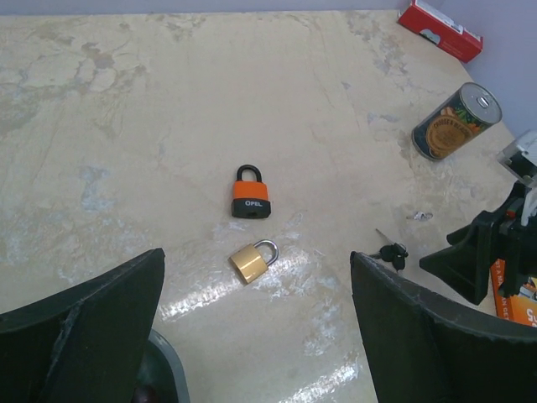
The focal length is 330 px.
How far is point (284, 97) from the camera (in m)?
0.505
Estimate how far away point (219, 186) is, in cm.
41.0
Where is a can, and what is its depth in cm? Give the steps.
Location: (472, 109)
Edges: (442, 103), (468, 141)
Apparent span = √((468 - 442)² + (141 - 103)²) = 46 px
True span ≈ 7.0 cm
Distance = focal length · true span / apparent span = 330 · 7.0 / 46 = 50.2 cm
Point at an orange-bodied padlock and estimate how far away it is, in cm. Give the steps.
Location: (250, 203)
Edges: (233, 191), (267, 191)
Apparent span = 267 - 233 = 34 px
True span ≈ 4.1 cm
Distance = focal length · true span / apparent span = 330 · 4.1 / 34 = 39.8 cm
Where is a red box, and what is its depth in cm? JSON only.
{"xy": [422, 18], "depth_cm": 66.7}
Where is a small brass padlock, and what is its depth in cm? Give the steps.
Location: (248, 262)
Edges: (247, 245), (265, 270)
Apparent span = √((265 - 247)² + (270 - 245)²) = 31 px
True span ≈ 3.5 cm
Distance = focal length · true span / apparent span = 330 · 3.5 / 31 = 37.3 cm
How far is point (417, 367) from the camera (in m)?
0.081
